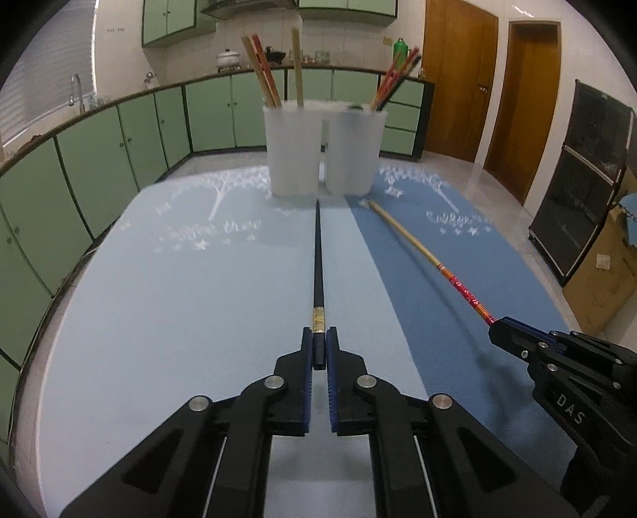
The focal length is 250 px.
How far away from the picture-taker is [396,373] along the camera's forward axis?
154 mm

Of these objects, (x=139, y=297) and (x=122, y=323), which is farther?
(x=139, y=297)

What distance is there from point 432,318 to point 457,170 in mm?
2405

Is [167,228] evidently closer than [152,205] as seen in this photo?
Yes

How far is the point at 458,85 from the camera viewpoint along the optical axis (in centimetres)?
168.4

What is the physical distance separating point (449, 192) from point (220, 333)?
400mm

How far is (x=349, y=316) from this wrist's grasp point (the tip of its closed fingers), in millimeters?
62

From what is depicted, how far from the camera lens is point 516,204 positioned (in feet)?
5.32

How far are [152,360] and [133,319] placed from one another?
5.1 centimetres

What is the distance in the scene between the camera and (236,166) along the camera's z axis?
167.9cm

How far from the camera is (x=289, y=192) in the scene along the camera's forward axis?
312 millimetres

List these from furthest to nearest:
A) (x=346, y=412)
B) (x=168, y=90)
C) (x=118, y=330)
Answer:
(x=168, y=90) → (x=118, y=330) → (x=346, y=412)

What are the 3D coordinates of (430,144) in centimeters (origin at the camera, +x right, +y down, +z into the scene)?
(124.9, -141.2, 224.8)

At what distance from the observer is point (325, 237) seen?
0.839 feet

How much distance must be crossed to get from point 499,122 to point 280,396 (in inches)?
123.39

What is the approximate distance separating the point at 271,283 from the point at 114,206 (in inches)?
60.70

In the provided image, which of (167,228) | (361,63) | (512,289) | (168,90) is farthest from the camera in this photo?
(361,63)

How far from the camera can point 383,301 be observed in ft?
0.65

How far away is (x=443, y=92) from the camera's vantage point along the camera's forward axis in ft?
5.85

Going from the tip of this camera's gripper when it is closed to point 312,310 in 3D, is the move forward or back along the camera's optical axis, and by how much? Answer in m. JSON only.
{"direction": "forward", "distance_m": 0.061}

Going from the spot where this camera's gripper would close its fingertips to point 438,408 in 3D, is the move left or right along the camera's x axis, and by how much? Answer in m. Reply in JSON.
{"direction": "right", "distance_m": 0.036}

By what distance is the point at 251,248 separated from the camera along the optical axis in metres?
0.24

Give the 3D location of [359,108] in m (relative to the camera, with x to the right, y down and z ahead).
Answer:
(0.048, -0.188, 0.236)

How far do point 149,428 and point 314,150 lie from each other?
32.1cm

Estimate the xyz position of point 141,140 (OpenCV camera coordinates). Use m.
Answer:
(-1.214, -0.891, 1.163)

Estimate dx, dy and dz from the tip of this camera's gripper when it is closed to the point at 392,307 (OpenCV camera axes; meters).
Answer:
(0.062, -0.005, 0.064)

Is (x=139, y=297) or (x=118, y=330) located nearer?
(x=118, y=330)
